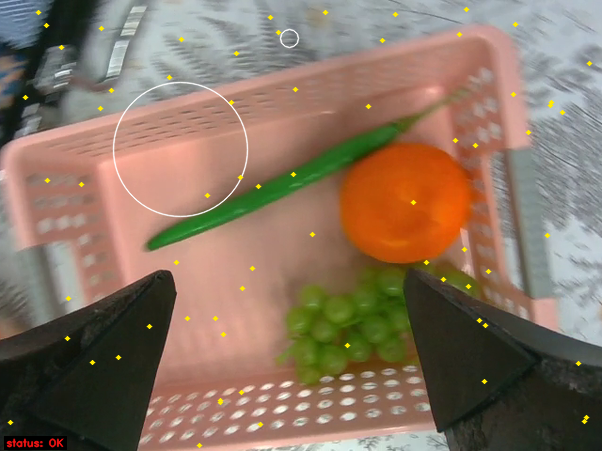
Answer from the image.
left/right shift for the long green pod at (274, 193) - 0.011 m to the left
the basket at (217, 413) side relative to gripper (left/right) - Left
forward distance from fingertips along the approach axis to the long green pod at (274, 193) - 0.125 m
